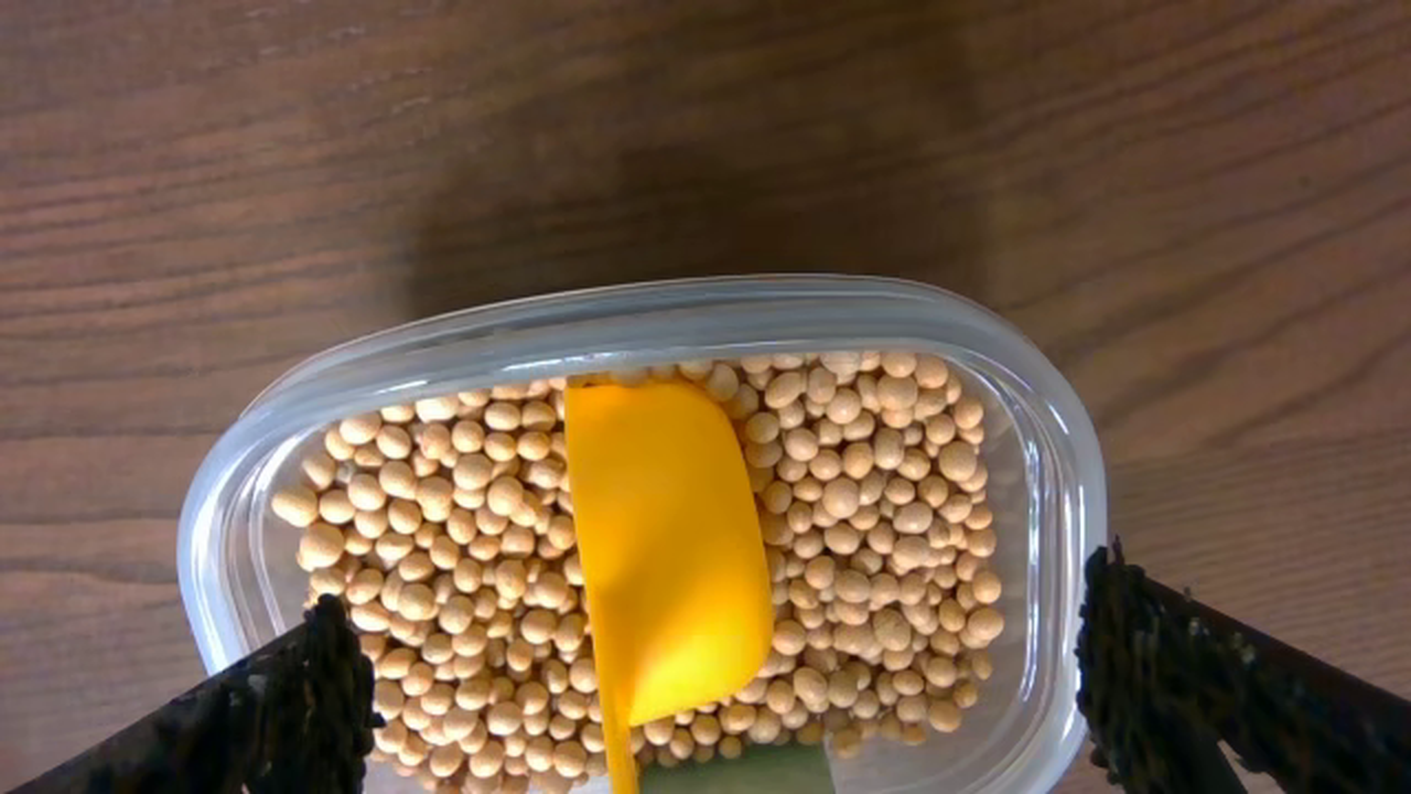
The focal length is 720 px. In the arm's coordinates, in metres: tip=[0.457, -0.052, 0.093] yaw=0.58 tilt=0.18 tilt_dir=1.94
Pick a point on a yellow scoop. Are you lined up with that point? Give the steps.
Yellow scoop: at (664, 503)
Spot straight below the gripper: (692, 544)
Offset right in the image ≈ -0.005 m
Offset up in the image ≈ 0.007 m
Image right, in the arm's axes = (cos(yaw), sin(yaw)) = (cos(0.58), sin(0.58)) = (0.836, 0.548)
Image up, in the arm's axes = (-sin(yaw), cos(yaw)) = (-0.548, 0.836)
Move = offset right × image right + offset up × image up = -0.005 × (0.836, 0.548) + 0.007 × (-0.548, 0.836) = (-0.008, 0.003) m
Target = tip + move = (0.457, -0.052) + (-0.008, 0.003) = (0.449, -0.049) m
Length of the move = √((-0.008)² + 0.003²) = 0.009 m
Lined up (within 0.02 m)? 0.009 < 0.02, so yes
